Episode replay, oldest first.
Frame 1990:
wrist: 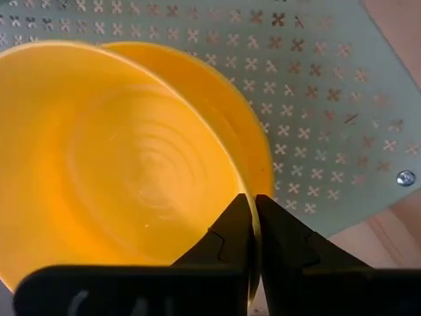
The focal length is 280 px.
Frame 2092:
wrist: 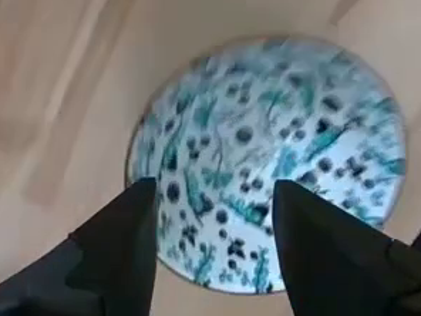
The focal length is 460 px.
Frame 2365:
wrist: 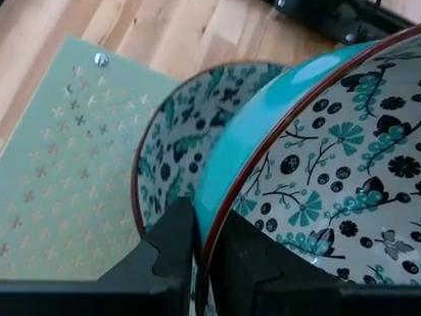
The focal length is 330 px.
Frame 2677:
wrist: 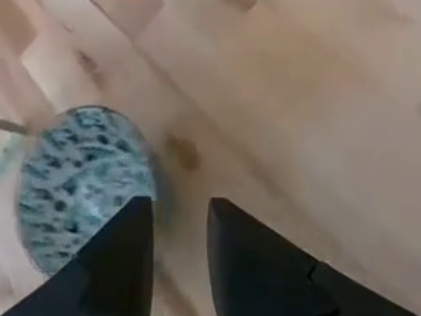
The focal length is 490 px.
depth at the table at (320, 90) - 322 millimeters
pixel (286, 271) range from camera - 74 millimeters
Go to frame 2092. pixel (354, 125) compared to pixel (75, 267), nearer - pixel (75, 267)
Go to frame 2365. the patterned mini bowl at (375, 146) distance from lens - 152 millimeters
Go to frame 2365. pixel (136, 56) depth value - 396 millimeters
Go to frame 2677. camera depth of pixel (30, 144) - 437 millimeters
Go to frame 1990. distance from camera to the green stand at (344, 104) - 145 millimeters
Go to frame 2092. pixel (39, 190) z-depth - 253 millimeters
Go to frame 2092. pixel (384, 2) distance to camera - 244 millimeters
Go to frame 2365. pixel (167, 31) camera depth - 419 millimeters
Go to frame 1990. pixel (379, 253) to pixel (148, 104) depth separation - 188 millimeters
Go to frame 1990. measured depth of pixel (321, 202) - 163 millimeters
